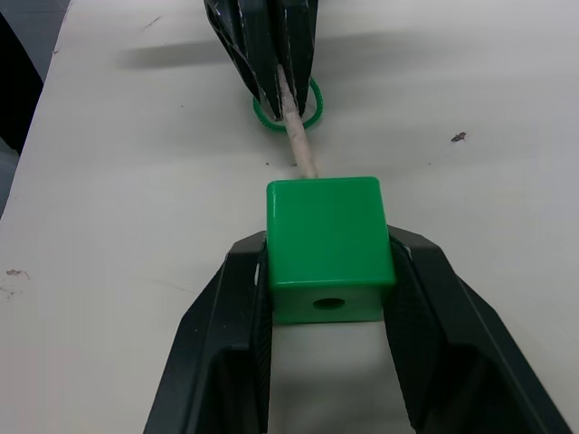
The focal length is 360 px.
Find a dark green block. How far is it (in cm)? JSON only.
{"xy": [328, 246], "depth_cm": 7.8}
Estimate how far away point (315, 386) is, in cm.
8.5
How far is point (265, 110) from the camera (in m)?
0.113
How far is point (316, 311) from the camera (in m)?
0.085
